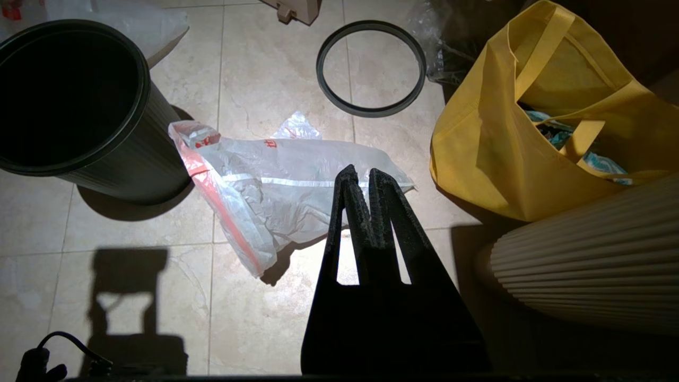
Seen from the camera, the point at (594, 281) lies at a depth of 15 inches.
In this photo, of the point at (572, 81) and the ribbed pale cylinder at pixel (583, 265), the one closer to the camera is the ribbed pale cylinder at pixel (583, 265).
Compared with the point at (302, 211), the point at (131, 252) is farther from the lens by 5 inches.
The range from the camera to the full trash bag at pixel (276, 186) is 21 inches.
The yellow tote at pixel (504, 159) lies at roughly 22 inches from the camera.
